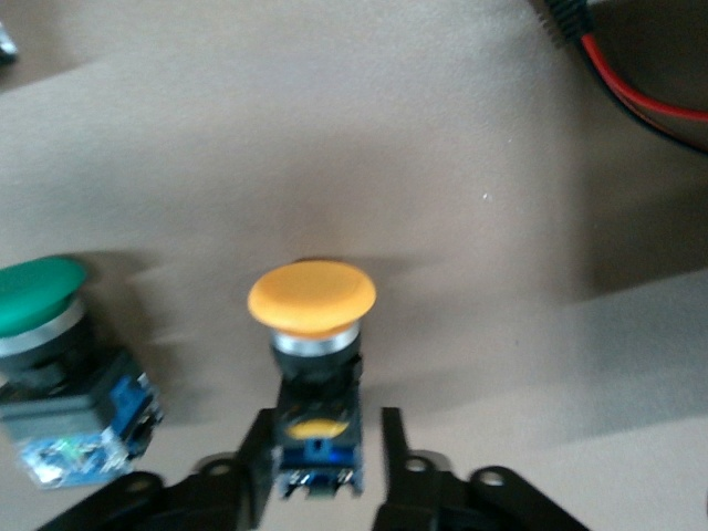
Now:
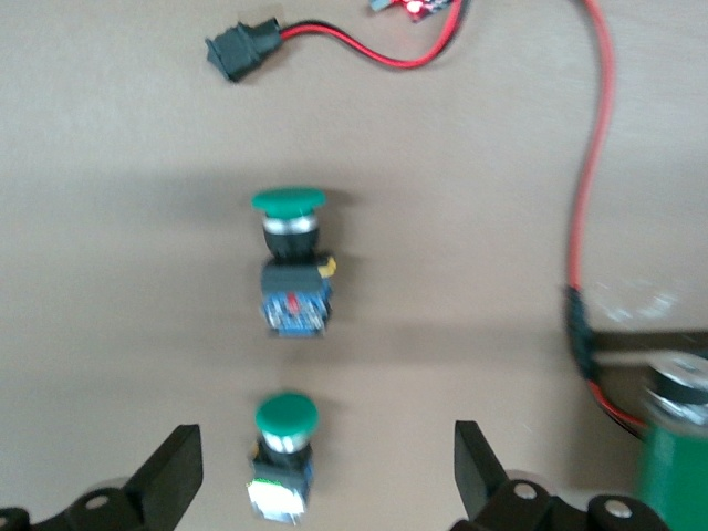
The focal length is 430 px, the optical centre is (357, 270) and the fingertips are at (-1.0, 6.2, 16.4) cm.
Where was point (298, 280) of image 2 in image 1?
out of view
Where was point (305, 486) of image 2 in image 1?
[122, 420]
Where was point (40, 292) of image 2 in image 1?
out of view
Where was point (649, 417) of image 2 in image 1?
out of view
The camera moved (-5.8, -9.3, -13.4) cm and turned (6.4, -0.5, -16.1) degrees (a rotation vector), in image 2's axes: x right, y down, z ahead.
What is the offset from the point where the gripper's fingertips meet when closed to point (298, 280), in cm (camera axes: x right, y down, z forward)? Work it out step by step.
In image 1: out of view, so can't triangulate
Estimated depth: about 22.6 cm
Right of the camera = (x - centre x) * depth / focal length = (298 - 357) * 22.6 / 430 = -3.1 cm
Down from the camera = (y - centre y) * depth / focal length = (280 - 270) * 22.6 / 430 = 0.5 cm
Offset = (right, down, depth) - fingertips = (-3.1, 0.5, 22.6) - (-1.0, 6.2, 16.4) = (-2.1, -5.7, 6.2) cm
Between the fingers? no
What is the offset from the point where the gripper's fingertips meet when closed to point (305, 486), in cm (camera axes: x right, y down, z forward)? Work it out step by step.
In image 1: (122, 420)
Lens distortion: small
With the camera's turn undone = (122, 420) rotated by (-6.4, 0.5, 16.1) degrees = (78, 400)
Parallax in x = 78 - 305 = -227 px
Pixels from centre = 78 - 357 = -279 px
Depth = (focal length * move right - pixels from centre * move ahead) / parallax = (430 * (-5.8) - (-279) * (-13.4)) / (-227) = (-2494 - 3738.6) / (-227) = -6232.6 / (-227) = 27.5 cm
Right of the camera = (x - centre x) * depth / focal length = (305 - 357) * 27.5 / 430 = -3.3 cm
Down from the camera = (y - centre y) * depth / focal length = (486 - 270) * 27.5 / 430 = 13.8 cm
Offset = (right, down, depth) - fingertips = (-3.3, 13.8, 27.5) - (-1.0, 6.2, 16.4) = (-2.3, 7.6, 11.1) cm
Between the fingers? no
